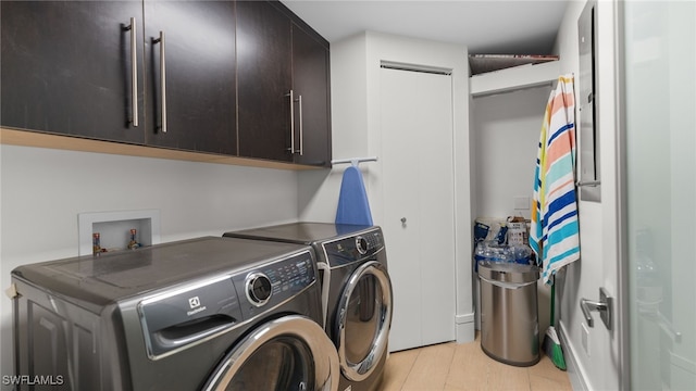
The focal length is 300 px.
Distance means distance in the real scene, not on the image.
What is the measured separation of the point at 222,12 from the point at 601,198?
1.67 metres

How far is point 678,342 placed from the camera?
0.68 meters

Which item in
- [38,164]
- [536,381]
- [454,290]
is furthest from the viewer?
[454,290]

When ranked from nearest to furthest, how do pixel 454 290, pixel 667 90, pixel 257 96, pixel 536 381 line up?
pixel 667 90, pixel 257 96, pixel 536 381, pixel 454 290

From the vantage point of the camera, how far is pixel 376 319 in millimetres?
1637

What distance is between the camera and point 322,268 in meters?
1.23

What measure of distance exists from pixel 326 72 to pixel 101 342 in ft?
6.46

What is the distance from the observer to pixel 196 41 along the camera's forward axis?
3.74 ft

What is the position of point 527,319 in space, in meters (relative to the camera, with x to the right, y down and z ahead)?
(1.20, 0.83, 1.97)

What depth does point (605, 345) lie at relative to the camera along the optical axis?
1.11m

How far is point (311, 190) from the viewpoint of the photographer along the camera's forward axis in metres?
2.21

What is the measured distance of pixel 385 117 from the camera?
6.89 feet

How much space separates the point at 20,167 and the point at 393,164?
71.4 inches

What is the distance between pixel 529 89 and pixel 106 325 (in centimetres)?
299

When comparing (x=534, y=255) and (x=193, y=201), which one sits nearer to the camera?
(x=193, y=201)

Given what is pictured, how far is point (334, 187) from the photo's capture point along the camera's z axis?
2.13 metres

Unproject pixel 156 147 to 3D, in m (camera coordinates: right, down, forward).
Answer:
(-0.65, -0.16, 1.01)

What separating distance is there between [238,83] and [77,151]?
2.17 feet

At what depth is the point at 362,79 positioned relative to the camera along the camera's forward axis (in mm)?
2037

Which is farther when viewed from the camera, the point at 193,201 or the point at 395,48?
the point at 395,48

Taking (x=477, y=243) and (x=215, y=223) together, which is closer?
(x=215, y=223)

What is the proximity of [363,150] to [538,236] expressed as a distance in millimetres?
1225

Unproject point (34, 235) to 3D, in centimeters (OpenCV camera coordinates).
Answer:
(-105, 13, 99)
